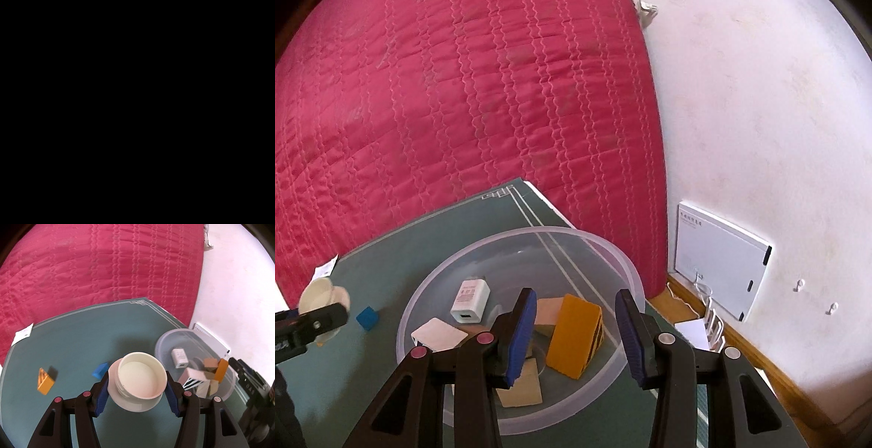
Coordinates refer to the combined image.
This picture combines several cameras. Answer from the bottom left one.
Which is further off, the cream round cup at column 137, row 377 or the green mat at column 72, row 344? the green mat
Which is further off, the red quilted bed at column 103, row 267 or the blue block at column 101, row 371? the red quilted bed
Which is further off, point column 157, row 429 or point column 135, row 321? point column 135, row 321
